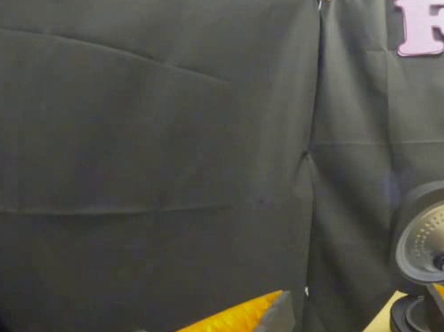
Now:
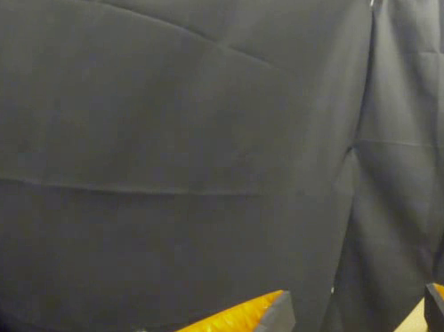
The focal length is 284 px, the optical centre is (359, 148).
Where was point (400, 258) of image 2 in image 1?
[368, 256]
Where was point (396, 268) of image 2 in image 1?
[363, 266]
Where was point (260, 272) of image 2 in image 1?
[231, 279]
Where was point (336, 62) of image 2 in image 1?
[284, 69]
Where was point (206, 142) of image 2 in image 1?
[162, 159]
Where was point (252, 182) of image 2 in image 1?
[211, 194]
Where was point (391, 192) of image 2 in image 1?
[350, 191]
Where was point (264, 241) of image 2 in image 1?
[231, 250]
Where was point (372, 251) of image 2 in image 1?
[340, 251]
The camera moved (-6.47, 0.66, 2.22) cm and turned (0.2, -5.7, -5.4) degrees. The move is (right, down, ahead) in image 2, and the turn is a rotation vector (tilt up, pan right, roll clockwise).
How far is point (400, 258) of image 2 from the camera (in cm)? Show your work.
Match in image 1: (368, 256)
Lens distortion: too large to triangulate
Estimated depth ≈ 99.5 cm
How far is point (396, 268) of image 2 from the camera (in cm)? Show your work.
Match in image 1: (363, 266)
Lens distortion: too large to triangulate
Estimated depth ≈ 99.7 cm
